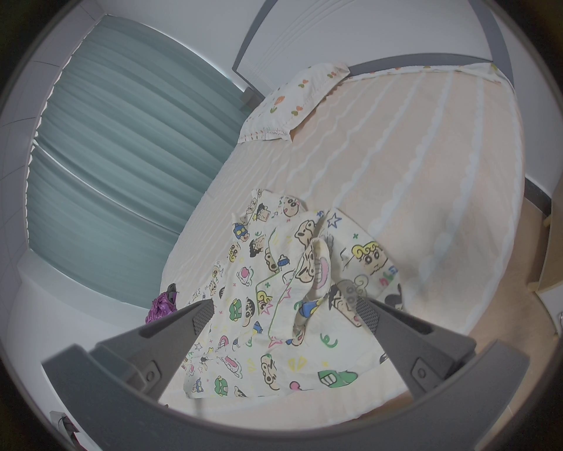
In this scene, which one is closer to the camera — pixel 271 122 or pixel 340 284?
pixel 340 284

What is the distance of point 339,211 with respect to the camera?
0.691 ft

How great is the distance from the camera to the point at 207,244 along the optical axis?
58.0 cm

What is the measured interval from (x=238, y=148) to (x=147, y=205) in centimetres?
117.3

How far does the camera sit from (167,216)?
1.43 metres

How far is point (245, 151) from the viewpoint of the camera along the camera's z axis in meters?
0.79

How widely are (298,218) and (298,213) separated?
0.82 inches

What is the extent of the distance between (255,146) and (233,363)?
802 mm

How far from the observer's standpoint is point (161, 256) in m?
1.56

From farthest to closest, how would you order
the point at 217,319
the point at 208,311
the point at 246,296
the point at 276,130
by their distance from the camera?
1. the point at 276,130
2. the point at 217,319
3. the point at 246,296
4. the point at 208,311

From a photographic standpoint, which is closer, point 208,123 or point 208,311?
point 208,311

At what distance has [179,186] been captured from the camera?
1.34m

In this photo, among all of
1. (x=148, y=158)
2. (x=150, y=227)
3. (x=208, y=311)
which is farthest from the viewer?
(x=150, y=227)

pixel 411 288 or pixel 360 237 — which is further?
pixel 360 237

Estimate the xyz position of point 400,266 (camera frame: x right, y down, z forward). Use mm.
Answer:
(129, 43, 135)

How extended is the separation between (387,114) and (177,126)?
5.327 feet

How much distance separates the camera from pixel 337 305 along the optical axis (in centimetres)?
14.8

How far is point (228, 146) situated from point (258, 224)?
4.693ft

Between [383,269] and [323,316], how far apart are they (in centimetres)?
8.3

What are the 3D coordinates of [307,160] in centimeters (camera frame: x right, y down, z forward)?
(6.2, -15.1, 33.5)

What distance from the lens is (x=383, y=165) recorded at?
19.5 centimetres

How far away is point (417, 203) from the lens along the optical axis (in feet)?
0.47

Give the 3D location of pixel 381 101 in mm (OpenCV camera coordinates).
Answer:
(231, -285, 247)
